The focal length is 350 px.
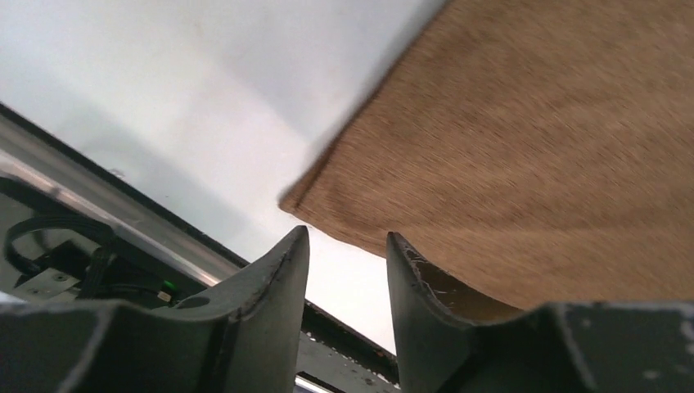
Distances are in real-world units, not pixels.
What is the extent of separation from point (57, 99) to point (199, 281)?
0.123 meters

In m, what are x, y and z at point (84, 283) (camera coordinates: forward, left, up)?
(0.202, 0.153, -0.050)

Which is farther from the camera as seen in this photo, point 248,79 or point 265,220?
point 265,220

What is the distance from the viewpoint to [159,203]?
0.187 metres

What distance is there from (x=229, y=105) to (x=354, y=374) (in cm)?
25.7

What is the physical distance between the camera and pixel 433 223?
0.699 feet

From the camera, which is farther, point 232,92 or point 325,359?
point 325,359

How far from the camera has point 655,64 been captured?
0.550 feet

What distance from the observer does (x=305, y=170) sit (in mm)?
185

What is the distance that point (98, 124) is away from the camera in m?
0.159

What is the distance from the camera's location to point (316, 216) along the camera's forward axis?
0.203m

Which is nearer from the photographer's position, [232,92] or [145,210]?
[232,92]

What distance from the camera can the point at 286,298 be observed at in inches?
3.79

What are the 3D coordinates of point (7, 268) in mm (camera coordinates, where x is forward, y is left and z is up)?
(191, 187, -39)

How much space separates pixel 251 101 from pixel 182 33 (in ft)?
0.123

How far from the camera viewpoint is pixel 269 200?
0.194 metres

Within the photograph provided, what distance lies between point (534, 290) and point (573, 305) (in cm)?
26.0

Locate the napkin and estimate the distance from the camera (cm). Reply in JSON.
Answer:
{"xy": [533, 147], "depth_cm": 19.0}
